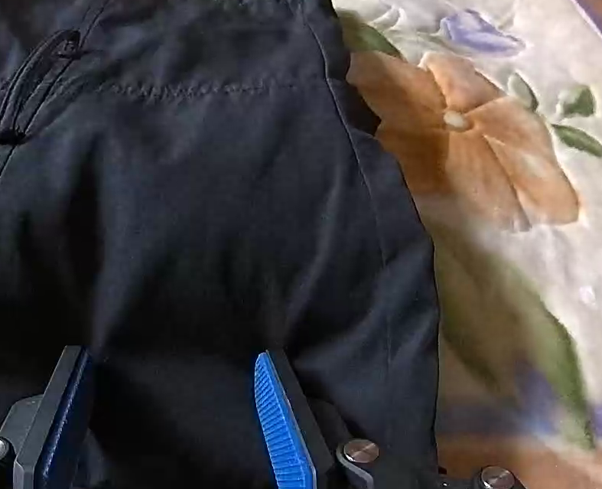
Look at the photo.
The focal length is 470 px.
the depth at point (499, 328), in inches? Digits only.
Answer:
7.2
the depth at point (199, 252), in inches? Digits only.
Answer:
5.2
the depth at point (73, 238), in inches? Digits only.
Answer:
5.0
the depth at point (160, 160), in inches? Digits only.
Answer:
5.8
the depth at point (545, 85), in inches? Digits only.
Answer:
13.8
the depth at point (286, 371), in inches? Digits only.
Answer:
4.4
